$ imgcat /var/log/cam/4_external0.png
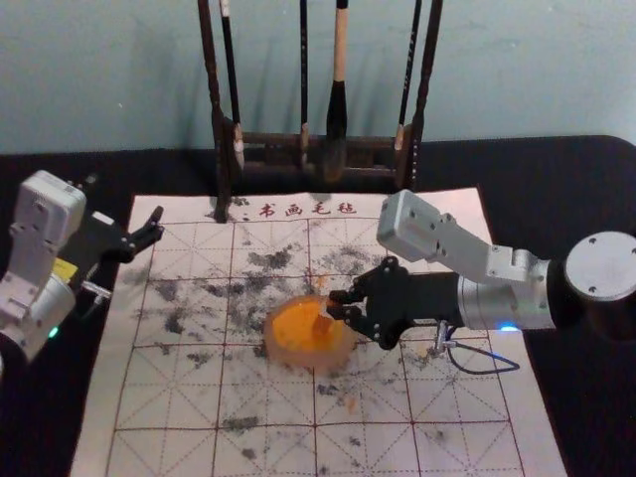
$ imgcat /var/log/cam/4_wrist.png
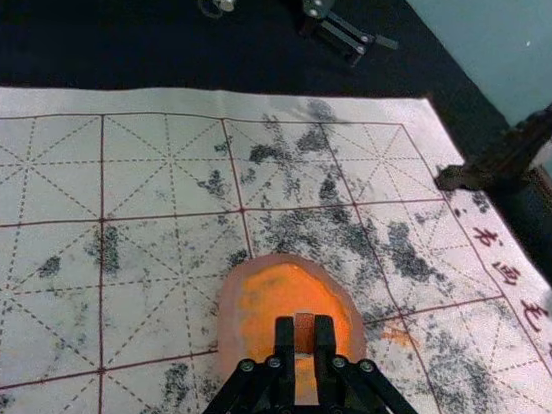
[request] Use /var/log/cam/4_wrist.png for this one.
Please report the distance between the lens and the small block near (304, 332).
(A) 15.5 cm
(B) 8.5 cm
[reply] A
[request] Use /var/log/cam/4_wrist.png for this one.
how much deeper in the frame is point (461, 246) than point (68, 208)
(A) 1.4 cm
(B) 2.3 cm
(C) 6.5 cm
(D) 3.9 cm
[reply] C
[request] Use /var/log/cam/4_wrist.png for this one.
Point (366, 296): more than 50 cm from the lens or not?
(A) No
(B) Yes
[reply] A
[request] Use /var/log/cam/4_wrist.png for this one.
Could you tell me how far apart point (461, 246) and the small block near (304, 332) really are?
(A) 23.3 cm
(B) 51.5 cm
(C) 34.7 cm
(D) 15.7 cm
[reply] A
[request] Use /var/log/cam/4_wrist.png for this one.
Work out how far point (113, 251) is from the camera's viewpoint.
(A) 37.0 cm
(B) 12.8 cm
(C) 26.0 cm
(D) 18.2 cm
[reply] C
